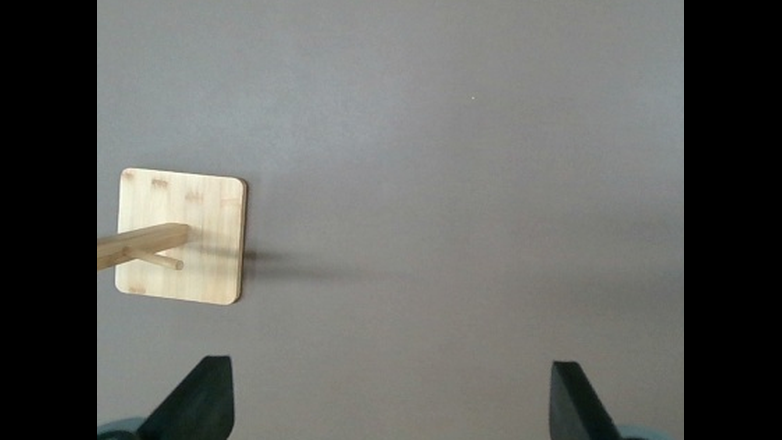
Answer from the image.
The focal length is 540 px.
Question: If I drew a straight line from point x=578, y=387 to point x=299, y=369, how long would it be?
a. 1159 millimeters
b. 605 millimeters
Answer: b

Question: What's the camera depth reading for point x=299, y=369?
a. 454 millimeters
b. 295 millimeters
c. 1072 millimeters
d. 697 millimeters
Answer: d

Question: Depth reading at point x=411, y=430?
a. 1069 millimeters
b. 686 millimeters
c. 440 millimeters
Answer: b

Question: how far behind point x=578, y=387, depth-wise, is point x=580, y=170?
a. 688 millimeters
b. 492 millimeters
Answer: b

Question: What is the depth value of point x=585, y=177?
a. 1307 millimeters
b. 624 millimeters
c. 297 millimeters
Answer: b

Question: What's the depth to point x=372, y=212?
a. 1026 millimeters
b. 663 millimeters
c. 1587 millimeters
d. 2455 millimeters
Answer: b

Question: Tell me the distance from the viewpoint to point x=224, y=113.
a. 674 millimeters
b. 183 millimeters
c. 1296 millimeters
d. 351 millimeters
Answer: a

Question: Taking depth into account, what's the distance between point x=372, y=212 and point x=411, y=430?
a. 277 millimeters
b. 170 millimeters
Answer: a

